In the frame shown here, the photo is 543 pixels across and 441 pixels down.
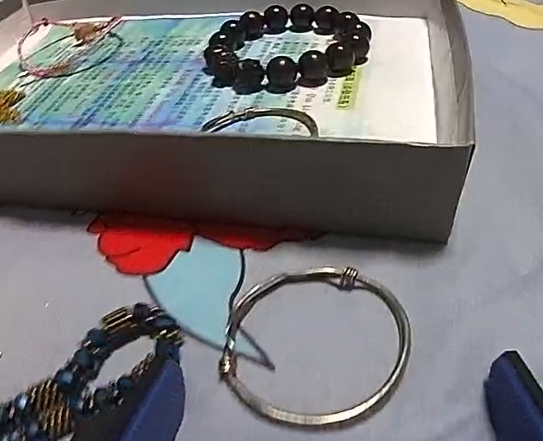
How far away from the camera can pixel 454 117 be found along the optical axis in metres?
0.17

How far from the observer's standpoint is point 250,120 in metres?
0.21

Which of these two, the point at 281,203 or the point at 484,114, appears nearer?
the point at 281,203

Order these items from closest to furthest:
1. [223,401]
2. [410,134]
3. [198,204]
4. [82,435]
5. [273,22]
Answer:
1. [82,435]
2. [223,401]
3. [198,204]
4. [410,134]
5. [273,22]

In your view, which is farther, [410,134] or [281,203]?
[410,134]

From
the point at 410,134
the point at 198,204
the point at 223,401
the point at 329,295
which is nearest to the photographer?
the point at 223,401

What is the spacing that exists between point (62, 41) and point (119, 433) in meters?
0.29

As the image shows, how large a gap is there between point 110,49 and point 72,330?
0.673 feet

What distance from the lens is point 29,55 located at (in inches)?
11.66

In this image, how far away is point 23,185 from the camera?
169 millimetres

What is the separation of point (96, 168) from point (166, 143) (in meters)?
0.03

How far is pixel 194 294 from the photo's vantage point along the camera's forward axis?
140 mm

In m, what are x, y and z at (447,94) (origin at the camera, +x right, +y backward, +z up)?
(0.068, -0.188, 0.050)

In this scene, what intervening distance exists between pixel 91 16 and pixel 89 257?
0.775ft

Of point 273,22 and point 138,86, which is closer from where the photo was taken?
point 138,86

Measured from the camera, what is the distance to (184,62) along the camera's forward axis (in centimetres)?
25.8

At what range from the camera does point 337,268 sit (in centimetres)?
14.3

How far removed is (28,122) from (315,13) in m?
0.17

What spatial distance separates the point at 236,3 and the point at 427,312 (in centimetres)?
24.1

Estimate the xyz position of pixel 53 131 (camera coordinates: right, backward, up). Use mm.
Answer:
(-70, -149, 28)

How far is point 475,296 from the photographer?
0.427 ft

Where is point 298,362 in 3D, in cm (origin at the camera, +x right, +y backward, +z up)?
(0.6, -12.0, -3.4)

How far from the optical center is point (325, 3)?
11.19 inches
